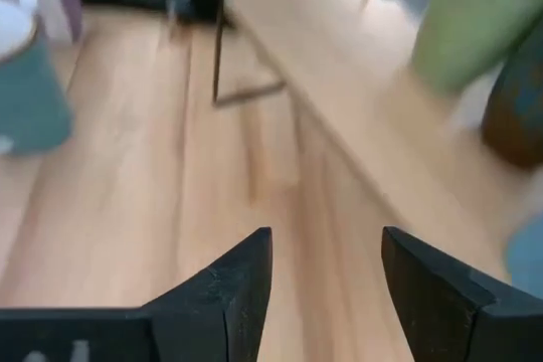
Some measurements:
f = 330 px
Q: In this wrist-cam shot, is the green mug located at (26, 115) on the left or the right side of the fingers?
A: left
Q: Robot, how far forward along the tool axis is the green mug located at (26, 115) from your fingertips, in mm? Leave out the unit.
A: 201
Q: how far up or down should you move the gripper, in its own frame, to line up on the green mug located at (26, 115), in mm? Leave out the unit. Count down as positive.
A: -10
